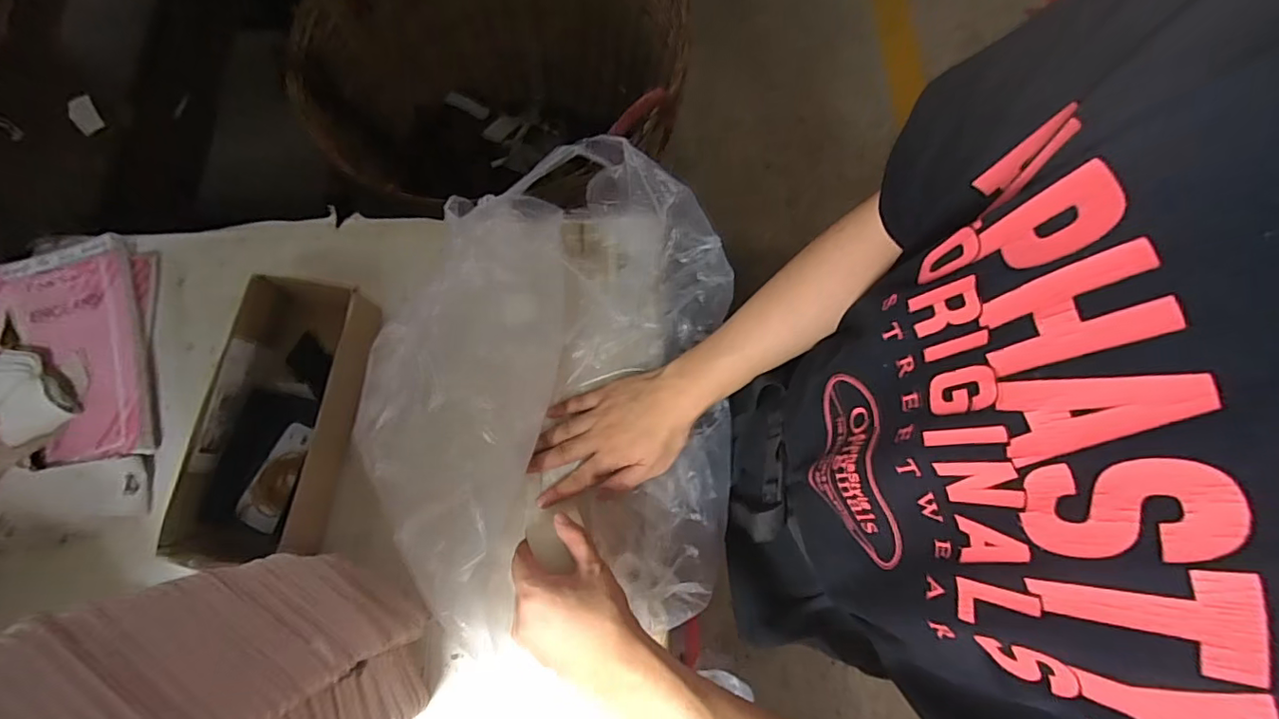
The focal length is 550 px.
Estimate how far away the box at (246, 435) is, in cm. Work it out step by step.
Opposite edges: (307, 280), (236, 561)
Actual size ≈ 28.6 cm
Size in pixels = sqrt((307 - 236)^2 + (561 - 280)^2) = 290 px
Distance from the camera = focal length * actual size / size in pixels = 550 * 28.6 / 290 = 54.2 cm
